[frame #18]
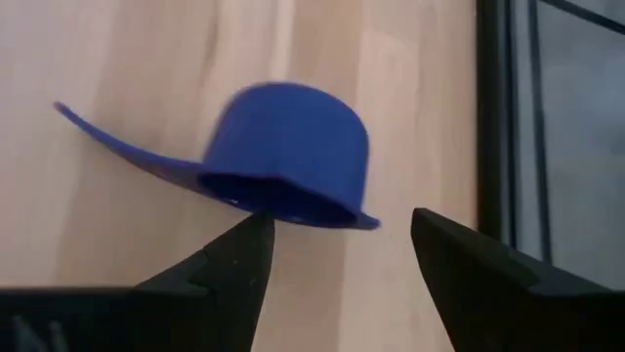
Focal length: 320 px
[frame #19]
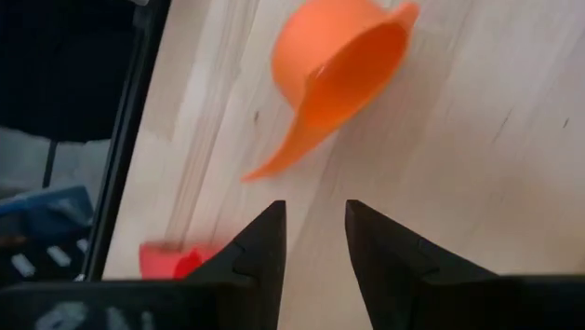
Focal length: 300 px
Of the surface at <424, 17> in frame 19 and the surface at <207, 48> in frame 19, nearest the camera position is the surface at <424, 17> in frame 19.
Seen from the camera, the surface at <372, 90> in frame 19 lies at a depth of 18.0 cm.
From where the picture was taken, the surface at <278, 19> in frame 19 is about 21.5 cm away.
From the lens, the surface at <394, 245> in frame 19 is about 7.1 cm away.
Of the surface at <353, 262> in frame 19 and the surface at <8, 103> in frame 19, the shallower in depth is the surface at <353, 262> in frame 19.
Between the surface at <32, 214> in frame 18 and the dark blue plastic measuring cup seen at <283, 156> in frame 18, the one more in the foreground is the dark blue plastic measuring cup seen at <283, 156> in frame 18.
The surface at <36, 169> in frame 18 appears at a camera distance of 14.5 cm.
